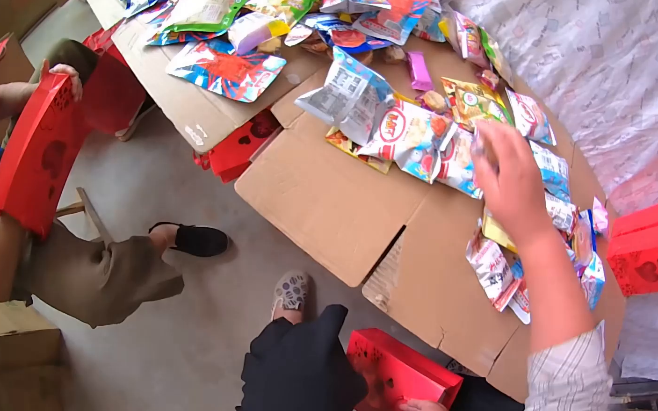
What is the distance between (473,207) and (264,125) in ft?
1.531

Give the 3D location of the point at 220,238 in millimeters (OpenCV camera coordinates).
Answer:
(-314, 93, 784)

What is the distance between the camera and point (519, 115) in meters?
0.479

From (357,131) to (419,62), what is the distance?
212 mm

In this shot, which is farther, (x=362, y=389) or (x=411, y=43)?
(x=411, y=43)

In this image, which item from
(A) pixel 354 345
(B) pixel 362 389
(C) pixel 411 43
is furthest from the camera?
(A) pixel 354 345

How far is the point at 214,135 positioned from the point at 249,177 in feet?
0.290

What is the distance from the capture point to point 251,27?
39.7 cm

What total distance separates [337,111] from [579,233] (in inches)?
21.13

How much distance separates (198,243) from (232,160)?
314 mm

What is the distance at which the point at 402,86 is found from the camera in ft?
1.524

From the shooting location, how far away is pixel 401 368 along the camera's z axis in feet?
1.531

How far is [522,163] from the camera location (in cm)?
25.9

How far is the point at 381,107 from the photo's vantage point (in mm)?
418

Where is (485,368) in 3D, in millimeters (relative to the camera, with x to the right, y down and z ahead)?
(253, 272, 369)

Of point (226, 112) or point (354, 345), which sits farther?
point (354, 345)

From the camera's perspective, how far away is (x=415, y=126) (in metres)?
0.388

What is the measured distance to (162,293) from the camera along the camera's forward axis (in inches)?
18.06

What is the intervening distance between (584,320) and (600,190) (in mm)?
623

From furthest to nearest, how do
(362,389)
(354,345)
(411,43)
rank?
(354,345) > (411,43) > (362,389)

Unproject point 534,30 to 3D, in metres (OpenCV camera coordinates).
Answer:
(0.450, -0.403, 0.433)

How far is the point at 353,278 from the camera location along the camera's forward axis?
14.99 inches
